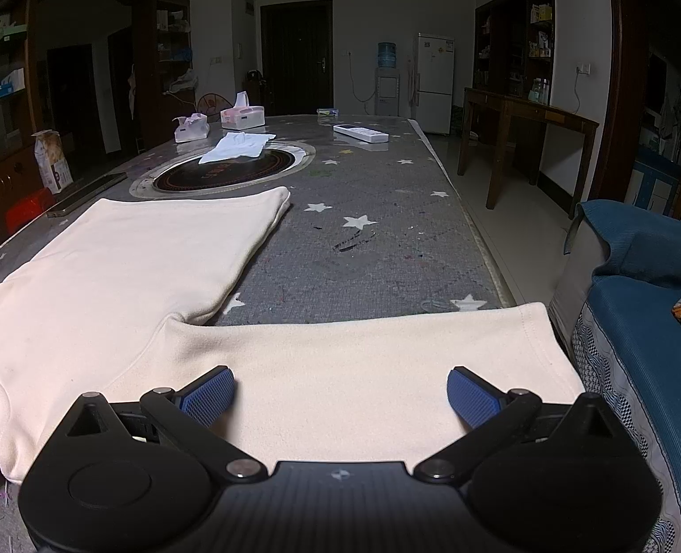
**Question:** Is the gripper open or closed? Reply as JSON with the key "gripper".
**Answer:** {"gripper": "open"}

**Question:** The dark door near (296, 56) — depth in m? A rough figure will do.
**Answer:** Around 4.0 m.

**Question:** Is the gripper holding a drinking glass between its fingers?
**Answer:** No, there is no drinking glass between the gripper's fingers.

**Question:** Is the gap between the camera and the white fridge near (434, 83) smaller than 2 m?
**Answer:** No.

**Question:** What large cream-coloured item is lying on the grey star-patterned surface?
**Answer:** A piece of cream fabric that looks like a garment is lying on the grey star-patterned surface.

